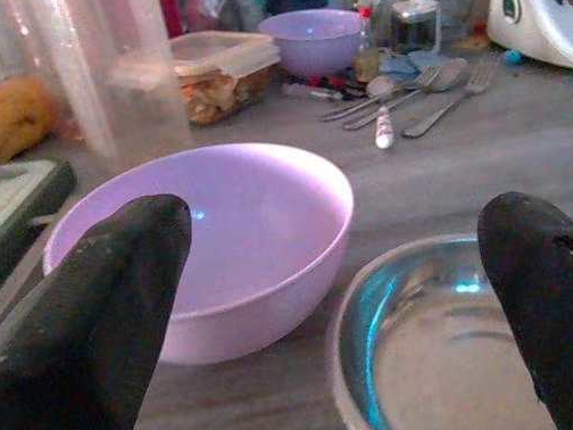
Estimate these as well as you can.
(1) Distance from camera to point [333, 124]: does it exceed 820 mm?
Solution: no
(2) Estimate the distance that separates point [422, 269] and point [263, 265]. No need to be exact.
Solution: About 85 mm, straight-line.
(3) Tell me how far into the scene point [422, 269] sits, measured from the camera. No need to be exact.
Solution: Estimated at 225 mm.
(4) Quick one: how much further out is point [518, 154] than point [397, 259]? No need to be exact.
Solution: About 131 mm further away.
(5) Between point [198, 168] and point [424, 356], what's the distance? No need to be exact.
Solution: That's roughly 161 mm.
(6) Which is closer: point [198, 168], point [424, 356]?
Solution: Point [424, 356] is closest.
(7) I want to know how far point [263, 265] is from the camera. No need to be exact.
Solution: That's 257 mm.
